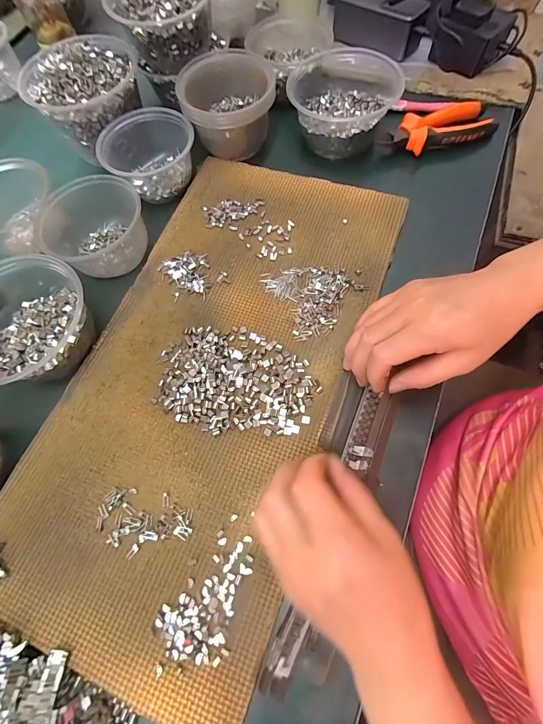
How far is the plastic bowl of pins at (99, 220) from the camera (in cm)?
36.2
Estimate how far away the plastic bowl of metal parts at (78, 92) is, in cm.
40.8
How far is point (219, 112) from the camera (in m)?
0.364
